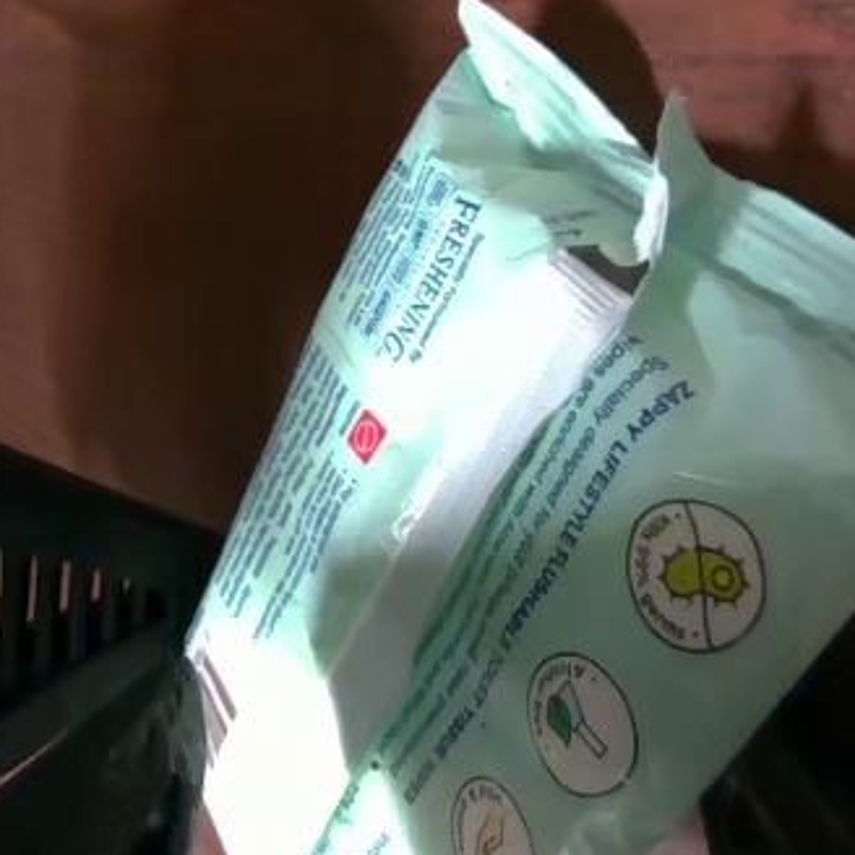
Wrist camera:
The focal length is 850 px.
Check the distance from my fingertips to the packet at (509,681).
0.6 in
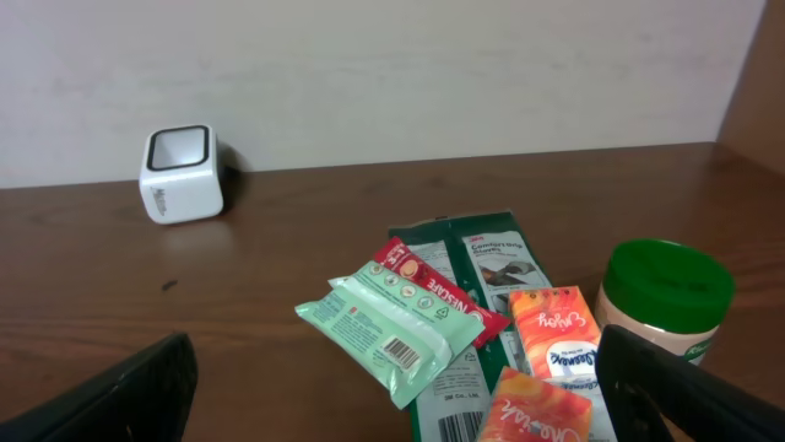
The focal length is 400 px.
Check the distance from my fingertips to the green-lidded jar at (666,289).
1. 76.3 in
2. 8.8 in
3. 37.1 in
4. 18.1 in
2
